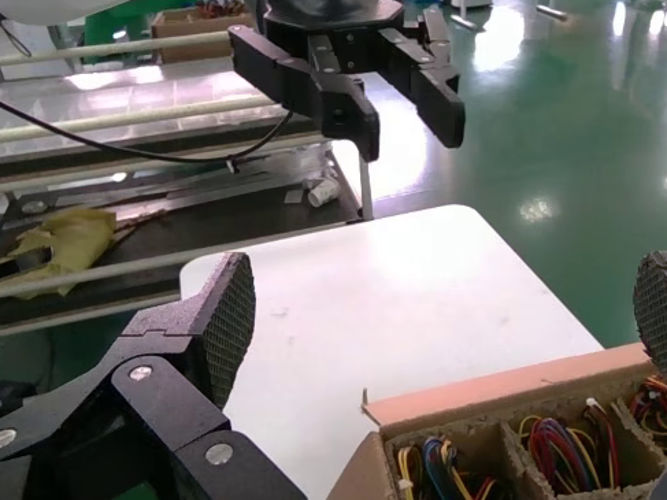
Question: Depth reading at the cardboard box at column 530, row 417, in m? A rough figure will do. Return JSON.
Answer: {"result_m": 0.4}

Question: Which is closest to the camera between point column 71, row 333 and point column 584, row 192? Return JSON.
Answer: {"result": "point column 71, row 333"}

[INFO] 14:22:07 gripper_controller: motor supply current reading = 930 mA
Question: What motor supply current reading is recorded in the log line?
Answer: The recorded motor supply current reading is 930 mA.

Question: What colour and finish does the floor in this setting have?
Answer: The floor is green and has a shiny, reflective finish.

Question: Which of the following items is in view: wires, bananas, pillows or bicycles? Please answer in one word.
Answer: Wires

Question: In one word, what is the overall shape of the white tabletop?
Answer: Rectangular

